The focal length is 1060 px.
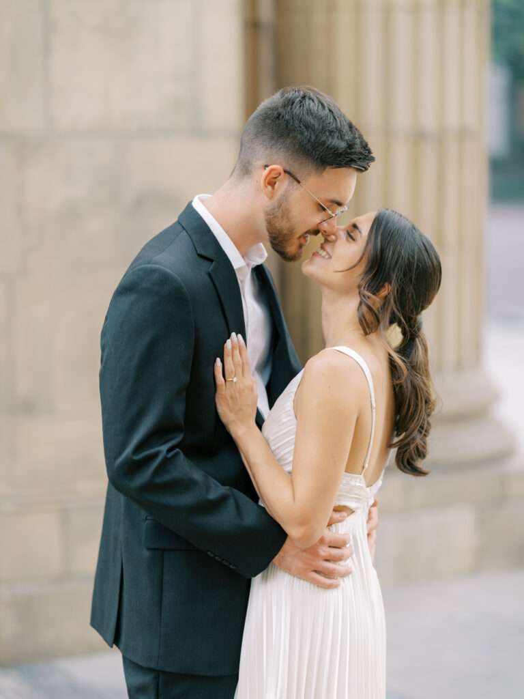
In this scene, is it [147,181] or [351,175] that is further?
[147,181]

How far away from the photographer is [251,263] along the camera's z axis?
2.96 m

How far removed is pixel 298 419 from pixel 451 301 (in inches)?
146

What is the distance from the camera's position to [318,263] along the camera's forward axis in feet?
9.41

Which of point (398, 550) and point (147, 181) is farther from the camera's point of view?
point (398, 550)

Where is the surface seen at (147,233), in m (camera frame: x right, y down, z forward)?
(-0.56, -0.56, 5.14)

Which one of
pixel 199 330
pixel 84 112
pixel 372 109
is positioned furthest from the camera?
pixel 372 109

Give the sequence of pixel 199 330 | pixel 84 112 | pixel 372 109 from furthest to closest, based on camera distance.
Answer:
1. pixel 372 109
2. pixel 84 112
3. pixel 199 330

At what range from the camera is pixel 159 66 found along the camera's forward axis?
5.03 meters

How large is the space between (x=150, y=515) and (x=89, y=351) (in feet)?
8.21

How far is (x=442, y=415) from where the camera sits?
624cm

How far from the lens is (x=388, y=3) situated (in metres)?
5.82

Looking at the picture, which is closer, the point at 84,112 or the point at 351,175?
the point at 351,175

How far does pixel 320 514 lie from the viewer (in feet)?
8.71

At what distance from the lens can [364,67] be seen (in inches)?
230

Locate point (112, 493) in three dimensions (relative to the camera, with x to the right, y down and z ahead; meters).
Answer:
(-0.43, 0.42, 3.07)

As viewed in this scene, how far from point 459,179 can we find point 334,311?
3492mm

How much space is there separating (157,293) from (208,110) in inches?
111

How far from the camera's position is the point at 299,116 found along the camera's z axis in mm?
2734

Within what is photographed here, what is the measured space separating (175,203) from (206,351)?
103 inches

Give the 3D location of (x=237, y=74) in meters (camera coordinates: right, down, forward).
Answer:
(-0.12, -1.35, 5.21)

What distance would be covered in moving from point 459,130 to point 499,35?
30.2 m

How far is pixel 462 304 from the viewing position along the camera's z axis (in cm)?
627
